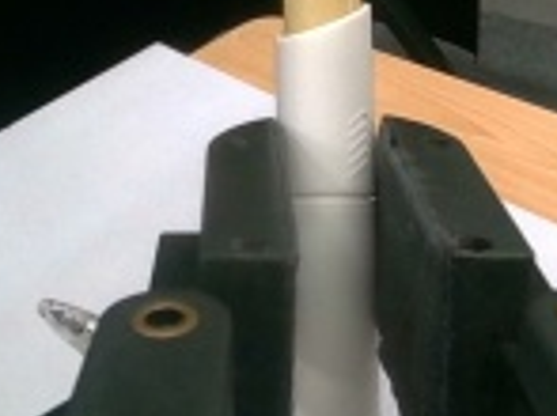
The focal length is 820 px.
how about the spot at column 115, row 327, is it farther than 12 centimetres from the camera no
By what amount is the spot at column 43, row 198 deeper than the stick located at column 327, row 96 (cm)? roughly 36.6 centimetres
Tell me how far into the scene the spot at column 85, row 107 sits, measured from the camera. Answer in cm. roughly 52.3 centimetres
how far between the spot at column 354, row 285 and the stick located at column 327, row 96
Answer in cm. roughly 2.2 centimetres
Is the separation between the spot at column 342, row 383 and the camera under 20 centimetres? yes
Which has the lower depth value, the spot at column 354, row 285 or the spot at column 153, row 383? the spot at column 153, row 383
